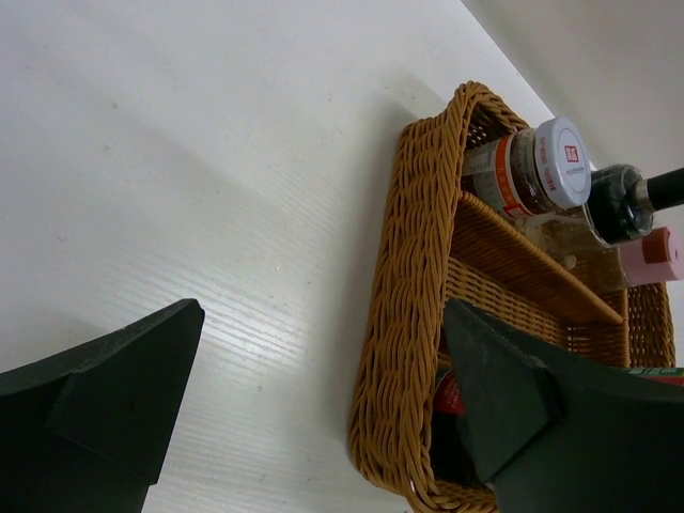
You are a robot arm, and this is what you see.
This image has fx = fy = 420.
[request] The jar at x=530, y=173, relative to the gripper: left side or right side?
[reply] Right
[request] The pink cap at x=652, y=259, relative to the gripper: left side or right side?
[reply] Right
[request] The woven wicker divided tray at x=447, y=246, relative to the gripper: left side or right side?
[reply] Right
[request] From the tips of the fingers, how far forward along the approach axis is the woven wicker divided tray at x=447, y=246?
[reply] Approximately 8.3 centimeters
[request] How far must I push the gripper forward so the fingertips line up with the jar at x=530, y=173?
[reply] Approximately 13.6 centimeters
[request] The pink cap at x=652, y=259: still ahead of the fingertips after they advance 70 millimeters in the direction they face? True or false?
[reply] True
